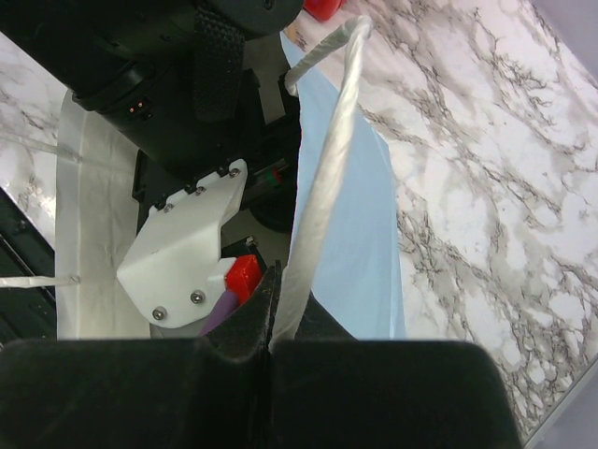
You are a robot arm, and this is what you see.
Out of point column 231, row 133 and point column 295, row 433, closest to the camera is point column 295, row 433.
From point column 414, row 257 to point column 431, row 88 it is 229 millimetres.
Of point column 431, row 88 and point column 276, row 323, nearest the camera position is point column 276, row 323.
